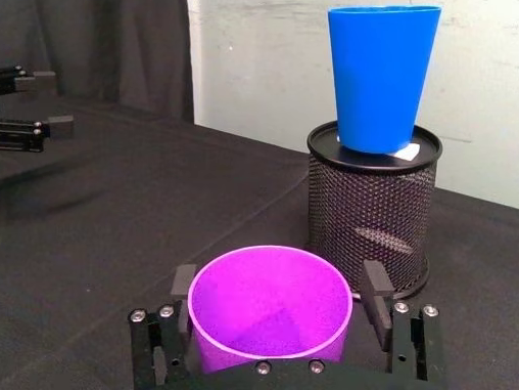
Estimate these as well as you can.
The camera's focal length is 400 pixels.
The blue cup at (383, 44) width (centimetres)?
5.0 cm.

